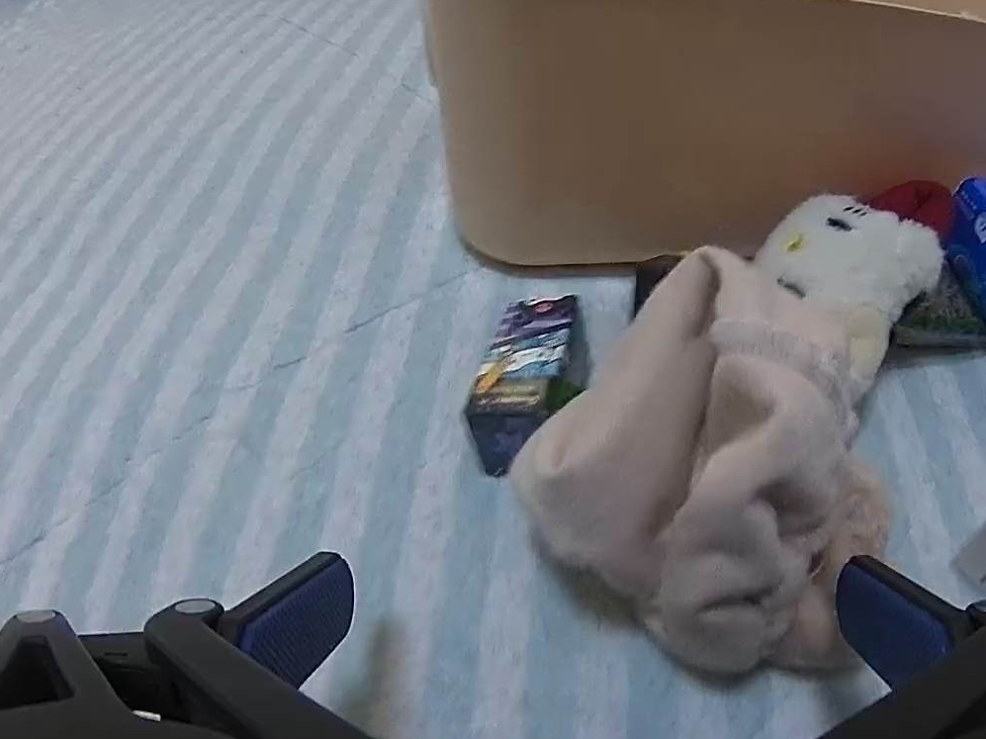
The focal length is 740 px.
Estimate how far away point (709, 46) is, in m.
0.207
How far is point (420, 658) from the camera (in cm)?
17.0
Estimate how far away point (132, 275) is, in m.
0.256
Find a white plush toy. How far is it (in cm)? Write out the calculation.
Pixel: (851, 259)
Edge pixels: (769, 236), (897, 318)
Apparent size = √((897 − 769)² + (318 − 236)²) = 152 px
Physical size ≈ 4.7 cm
Depth = focal length × physical size ÷ apparent size = 740 × 4.7 ÷ 152 = 22.9 cm
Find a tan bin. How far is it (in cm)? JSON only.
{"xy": [654, 72], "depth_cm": 21.2}
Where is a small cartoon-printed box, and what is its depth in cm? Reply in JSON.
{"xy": [533, 371], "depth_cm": 20.3}
